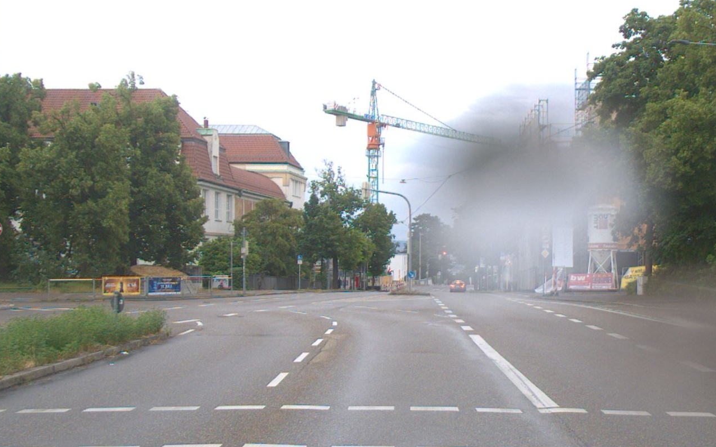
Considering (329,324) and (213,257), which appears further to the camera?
(213,257)

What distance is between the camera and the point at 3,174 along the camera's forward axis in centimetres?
5754

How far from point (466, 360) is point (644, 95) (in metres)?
30.5

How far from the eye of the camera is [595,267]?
75.3 meters

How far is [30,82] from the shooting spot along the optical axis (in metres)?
61.6

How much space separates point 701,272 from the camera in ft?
137

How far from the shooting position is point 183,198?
200ft

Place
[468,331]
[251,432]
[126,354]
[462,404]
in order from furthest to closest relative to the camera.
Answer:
1. [468,331]
2. [126,354]
3. [462,404]
4. [251,432]

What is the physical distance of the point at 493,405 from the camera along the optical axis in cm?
998

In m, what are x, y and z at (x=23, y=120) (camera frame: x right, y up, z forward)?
(-21.40, 6.26, 60.31)

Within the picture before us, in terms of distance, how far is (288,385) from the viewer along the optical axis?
11.5 metres

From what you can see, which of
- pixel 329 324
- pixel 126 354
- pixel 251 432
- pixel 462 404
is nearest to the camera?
pixel 251 432

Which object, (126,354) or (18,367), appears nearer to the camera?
(18,367)

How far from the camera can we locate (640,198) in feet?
127

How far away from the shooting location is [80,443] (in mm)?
7909

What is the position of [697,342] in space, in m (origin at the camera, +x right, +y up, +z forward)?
(7.23, -2.42, 18.69)

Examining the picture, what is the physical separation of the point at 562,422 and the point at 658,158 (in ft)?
102

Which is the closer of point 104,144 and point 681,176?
point 681,176

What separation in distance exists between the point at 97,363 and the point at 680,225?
1300 inches

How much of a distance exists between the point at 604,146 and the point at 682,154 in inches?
596

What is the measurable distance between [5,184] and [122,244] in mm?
7773

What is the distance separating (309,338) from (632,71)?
30.0m

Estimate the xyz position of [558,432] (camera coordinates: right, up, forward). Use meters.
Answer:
(1.86, -1.86, 8.24)
